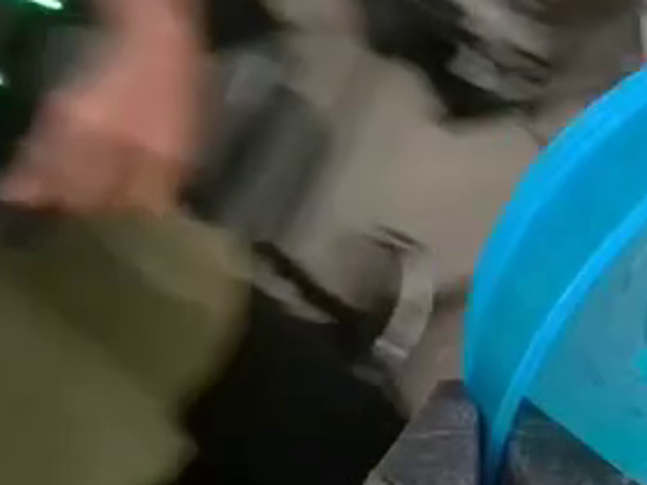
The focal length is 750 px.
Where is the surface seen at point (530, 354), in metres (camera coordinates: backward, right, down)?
(-0.089, 0.026, 0.014)

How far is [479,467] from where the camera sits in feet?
0.255

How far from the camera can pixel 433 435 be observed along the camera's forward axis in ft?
0.273

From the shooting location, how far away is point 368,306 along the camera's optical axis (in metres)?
1.854

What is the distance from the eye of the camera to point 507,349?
94 millimetres

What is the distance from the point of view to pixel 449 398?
0.096 meters

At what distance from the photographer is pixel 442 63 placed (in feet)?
2.412

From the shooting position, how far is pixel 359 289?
1908 mm

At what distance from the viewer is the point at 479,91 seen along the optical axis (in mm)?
746

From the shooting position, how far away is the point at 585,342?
12.7cm
